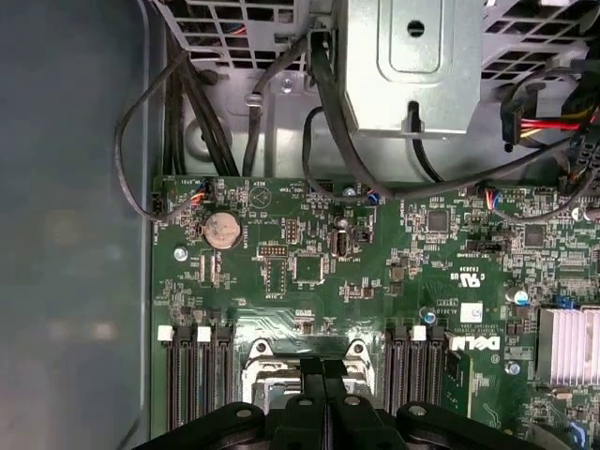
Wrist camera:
Input: When you look at this picture and think about how far things are from the camera, which would you say is nearer, the spot at (304,292) or the spot at (57,102)?
Output: the spot at (57,102)
Input: Which one is farther, camera-wise: the spot at (175,396) or the spot at (67,79)?
Output: the spot at (175,396)
Input: Camera-to-spot at (321,256) range in centimetres?
Output: about 21.2 cm
Input: Is the spot at (522,74) at a shallower depth than the spot at (422,23)? Answer yes or no.
Output: no
